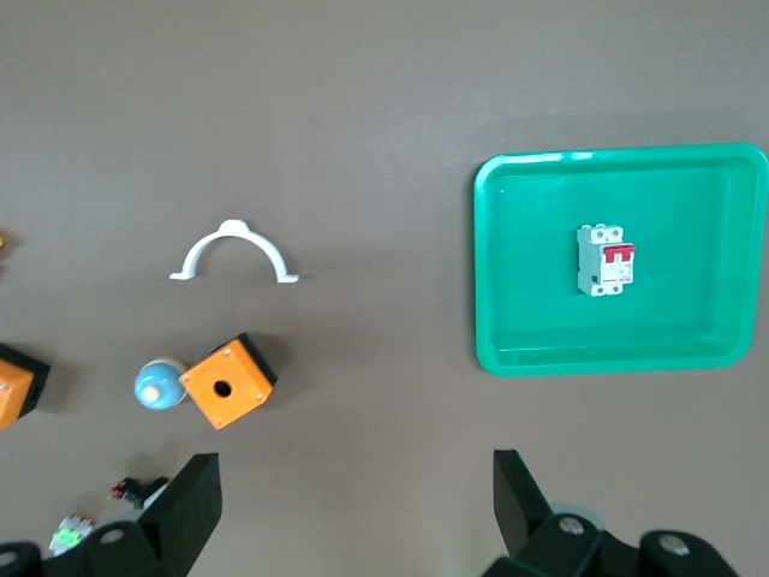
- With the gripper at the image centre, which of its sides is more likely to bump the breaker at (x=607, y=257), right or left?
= right
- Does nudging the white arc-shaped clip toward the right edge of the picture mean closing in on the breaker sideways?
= yes
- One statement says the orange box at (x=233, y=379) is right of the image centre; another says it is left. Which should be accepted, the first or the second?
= the second
